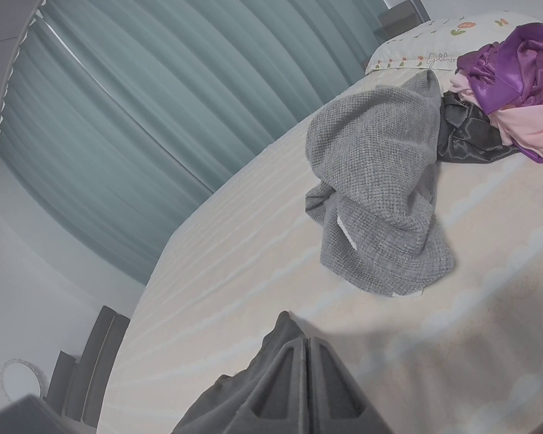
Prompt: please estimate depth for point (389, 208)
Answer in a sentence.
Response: The range from the camera to point (389, 208) is 13.0 centimeters.

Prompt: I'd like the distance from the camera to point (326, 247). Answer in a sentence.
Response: The camera is separated from point (326, 247) by 19.4 centimeters.

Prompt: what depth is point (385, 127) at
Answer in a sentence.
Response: The z-distance from the camera to point (385, 127) is 16.3 centimeters.

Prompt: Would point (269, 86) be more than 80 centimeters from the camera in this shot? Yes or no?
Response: Yes.

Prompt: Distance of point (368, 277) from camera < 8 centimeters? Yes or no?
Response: No.

